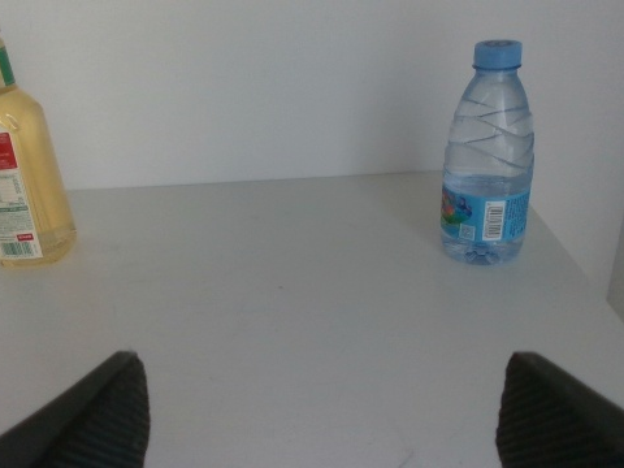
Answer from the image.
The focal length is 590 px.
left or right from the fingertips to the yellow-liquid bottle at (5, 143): left
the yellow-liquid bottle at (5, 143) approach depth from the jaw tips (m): 0.344
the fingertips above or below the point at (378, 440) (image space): above
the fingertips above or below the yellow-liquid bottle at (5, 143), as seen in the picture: below
